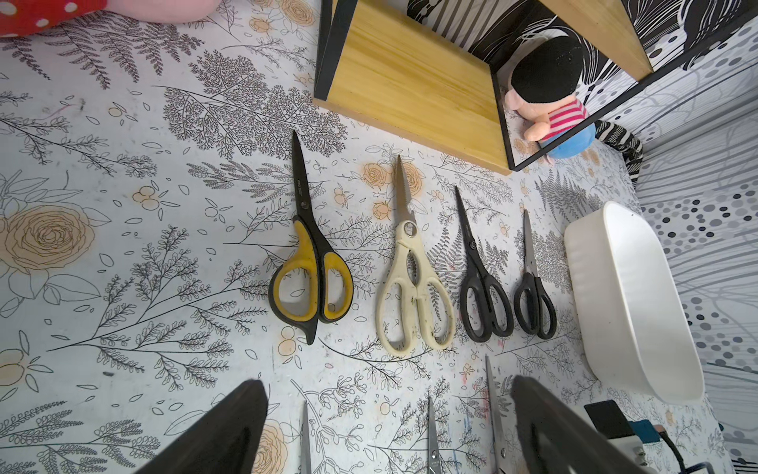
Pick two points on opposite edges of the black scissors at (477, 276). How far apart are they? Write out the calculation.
Actual span ≈ 16.5 cm
Opposite edges: (456, 187), (491, 333)
Apparent span = sqrt((491 - 456)^2 + (333 - 187)^2) = 150 px
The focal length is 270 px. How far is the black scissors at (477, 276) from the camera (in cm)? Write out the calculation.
Depth = focal length * actual span / apparent span = 270 * 16.5 / 150 = 29.7 cm
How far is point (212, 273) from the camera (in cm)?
19.2
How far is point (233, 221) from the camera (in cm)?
20.9
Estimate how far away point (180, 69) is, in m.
0.223
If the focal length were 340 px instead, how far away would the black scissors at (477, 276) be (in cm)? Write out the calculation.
Depth = focal length * actual span / apparent span = 340 * 16.5 / 150 = 37.4 cm
